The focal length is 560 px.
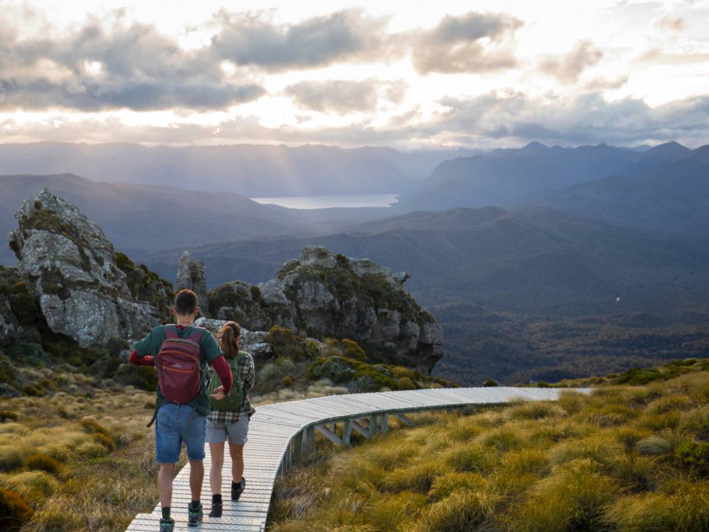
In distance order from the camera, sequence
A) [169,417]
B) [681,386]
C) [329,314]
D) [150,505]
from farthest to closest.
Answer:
[329,314], [681,386], [150,505], [169,417]

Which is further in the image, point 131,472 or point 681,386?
point 681,386

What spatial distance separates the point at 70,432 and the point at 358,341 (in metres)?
38.0

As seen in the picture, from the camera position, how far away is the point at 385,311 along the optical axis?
54026 mm

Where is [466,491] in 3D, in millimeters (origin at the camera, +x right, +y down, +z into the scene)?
(1733, 3507, 8661)

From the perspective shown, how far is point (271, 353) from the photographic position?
32.0 metres

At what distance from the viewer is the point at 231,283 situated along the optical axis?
151ft

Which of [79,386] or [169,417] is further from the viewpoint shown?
[79,386]

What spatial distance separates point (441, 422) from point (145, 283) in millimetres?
28577

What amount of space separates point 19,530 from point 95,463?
4.12 m

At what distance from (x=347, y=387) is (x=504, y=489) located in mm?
17760

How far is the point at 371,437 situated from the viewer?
16.1 metres

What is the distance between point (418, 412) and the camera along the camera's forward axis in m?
18.6

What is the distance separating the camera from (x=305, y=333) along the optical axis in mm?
45923

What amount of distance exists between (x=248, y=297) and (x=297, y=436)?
107ft

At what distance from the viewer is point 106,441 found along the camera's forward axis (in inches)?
552

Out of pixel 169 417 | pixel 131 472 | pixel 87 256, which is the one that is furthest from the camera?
pixel 87 256

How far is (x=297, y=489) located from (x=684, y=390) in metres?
11.2

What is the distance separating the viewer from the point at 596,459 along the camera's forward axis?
9.46 meters

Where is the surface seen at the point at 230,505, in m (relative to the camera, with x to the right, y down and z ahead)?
(-1.88, 3.65, 8.33)

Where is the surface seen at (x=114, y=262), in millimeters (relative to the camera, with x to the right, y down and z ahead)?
(-15917, -216, 36636)

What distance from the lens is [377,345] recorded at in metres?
52.8

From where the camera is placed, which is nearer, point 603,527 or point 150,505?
point 603,527
